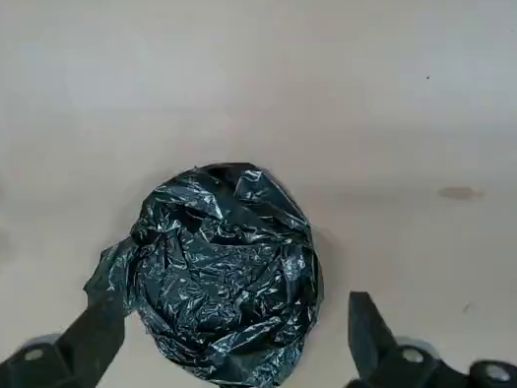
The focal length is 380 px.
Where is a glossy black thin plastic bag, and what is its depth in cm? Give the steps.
Pixel: (216, 266)
Edge pixels: (142, 207), (307, 334)
Span in the image = sqrt((307 - 142)^2 + (334 - 207)^2) = 208 px
Real span ≈ 32.9 cm
Distance = focal length * real span / span in the image = 380 * 32.9 / 208 = 60.1 cm
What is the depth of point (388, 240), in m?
0.63
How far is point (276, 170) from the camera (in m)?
0.62
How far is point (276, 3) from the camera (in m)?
0.57
